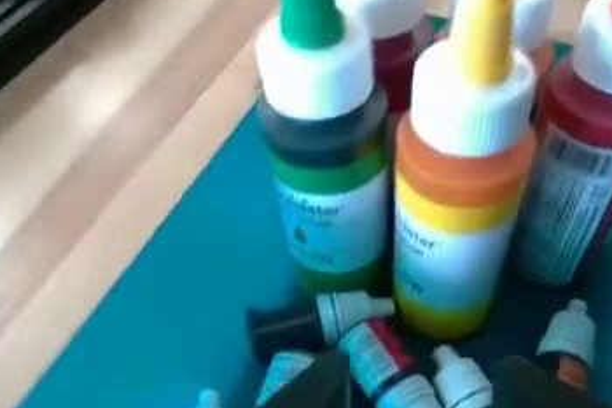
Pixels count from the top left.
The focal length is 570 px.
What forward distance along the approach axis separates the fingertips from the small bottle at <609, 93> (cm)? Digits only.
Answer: 5.6
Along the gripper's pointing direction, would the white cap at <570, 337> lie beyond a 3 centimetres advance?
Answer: Yep
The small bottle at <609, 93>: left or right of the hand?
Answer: right
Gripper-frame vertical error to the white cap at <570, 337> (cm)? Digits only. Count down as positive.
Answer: 2.1
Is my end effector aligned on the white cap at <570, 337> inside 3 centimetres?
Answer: Nope
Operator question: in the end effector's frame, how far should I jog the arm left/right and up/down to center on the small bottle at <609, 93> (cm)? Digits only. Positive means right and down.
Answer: [4.8, -5.2]
